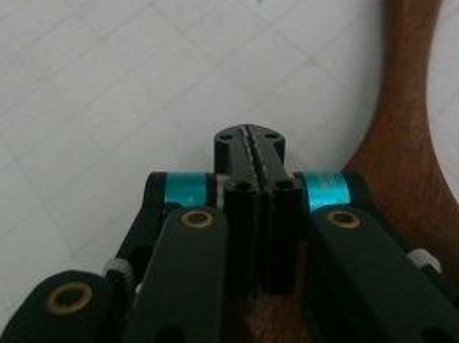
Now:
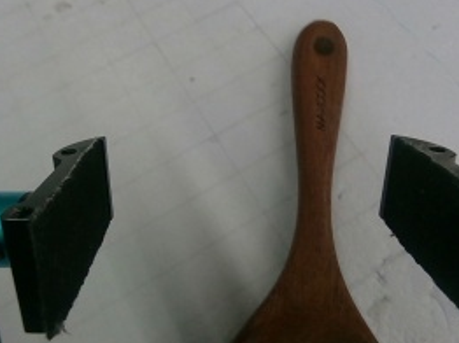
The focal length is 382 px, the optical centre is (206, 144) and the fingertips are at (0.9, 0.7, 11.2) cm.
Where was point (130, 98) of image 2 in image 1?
[187, 37]
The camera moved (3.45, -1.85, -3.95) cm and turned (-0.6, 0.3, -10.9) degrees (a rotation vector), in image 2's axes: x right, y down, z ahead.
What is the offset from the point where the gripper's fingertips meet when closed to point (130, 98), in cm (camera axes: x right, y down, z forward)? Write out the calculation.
Same point in image 1: (187, 37)
Lens distortion: small
Corrected for the turn = (187, 37) rotated by (0.6, -0.3, 10.9) degrees = (206, 31)
Parallax in x = 206 − 130 = 76 px
Pixels from centre = 206 − 206 = 0 px
Depth = (focal length × move right − pixels from centre × move ahead) ÷ parallax = (382 × 3.45 − 0 × (-3.95)) ÷ 76 = (1317.9 − 0) ÷ 76 = 1317.9 ÷ 76 = 17.3 cm
Right of the camera = (x − centre x) × depth ÷ focal length = (130 − 206) × 17.3 ÷ 382 = -3.4 cm
Down from the camera = (y − centre y) × depth ÷ focal length = (98 − 144) × 17.3 ÷ 382 = -2.1 cm
Offset = (right, down, depth) − fingertips = (-3.4, -2.1, 17.3) − (0.9, 0.7, 11.2) = (-4.3, -2.8, 6.1) cm
Would the fingertips close on that exact spot? no
